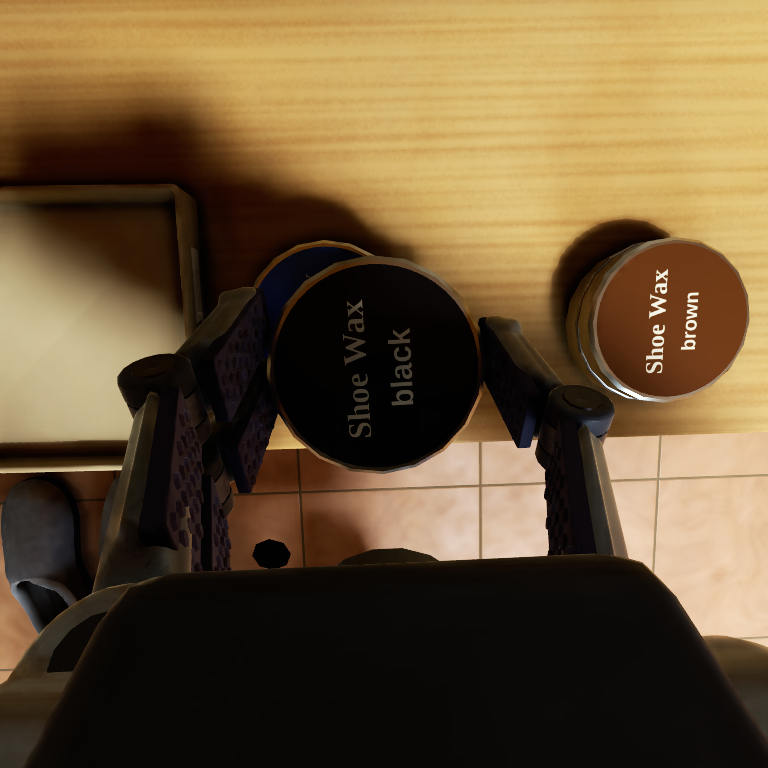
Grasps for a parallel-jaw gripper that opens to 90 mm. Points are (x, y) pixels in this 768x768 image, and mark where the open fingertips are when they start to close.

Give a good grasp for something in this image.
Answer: [[641, 415], [643, 225]]

